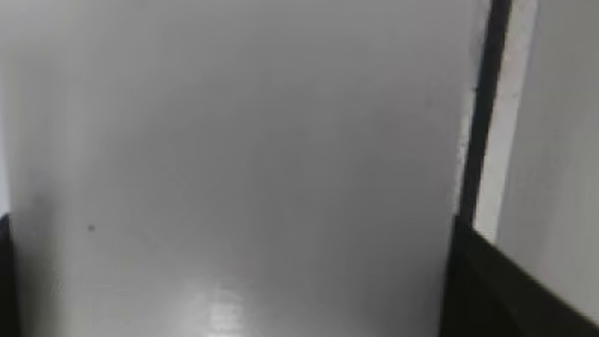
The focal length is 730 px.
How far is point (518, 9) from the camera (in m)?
0.129
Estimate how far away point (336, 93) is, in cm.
9.5
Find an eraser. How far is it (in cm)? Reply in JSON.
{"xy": [229, 162], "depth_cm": 9.7}
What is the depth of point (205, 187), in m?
0.097
